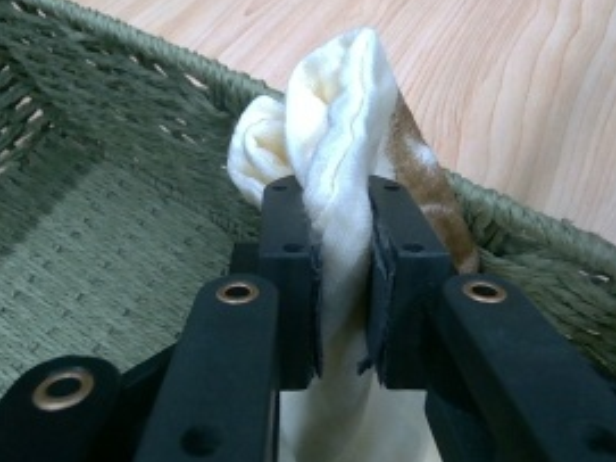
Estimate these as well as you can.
front-most of the point at (346, 426), the point at (121, 306) = the point at (346, 426)
the point at (569, 3) z-depth = 0.324 metres
depth diff the point at (139, 112) - the point at (371, 442) = 0.087 metres
the point at (380, 135) depth estimate = 0.112 metres
the point at (167, 1) distance from viewpoint = 0.338 metres
